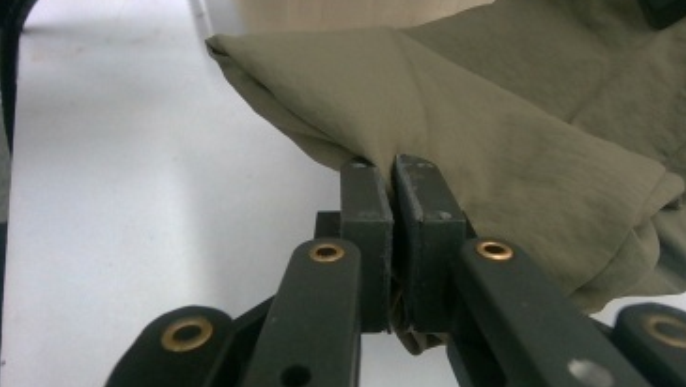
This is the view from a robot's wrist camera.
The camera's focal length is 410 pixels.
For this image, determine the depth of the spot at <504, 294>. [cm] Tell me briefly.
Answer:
The z-distance from the camera to the spot at <504, 294> is 6.1 cm.
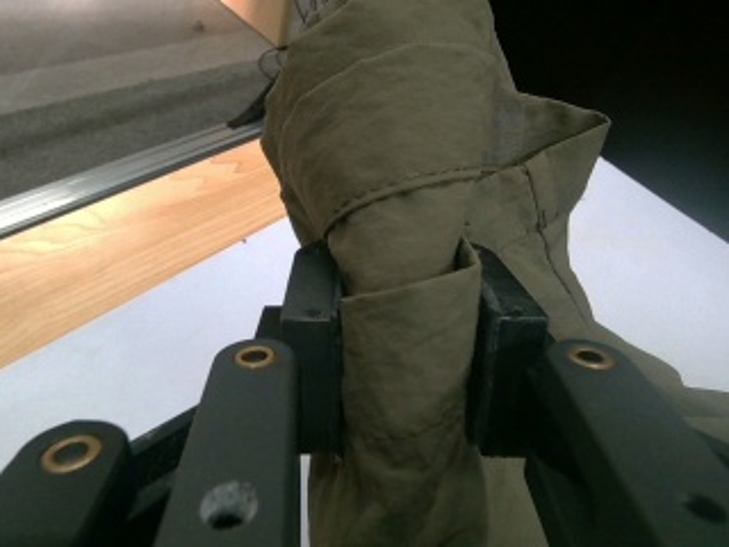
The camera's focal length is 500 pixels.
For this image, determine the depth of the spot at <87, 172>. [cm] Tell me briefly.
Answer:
The z-distance from the camera to the spot at <87, 172> is 125.0 cm.
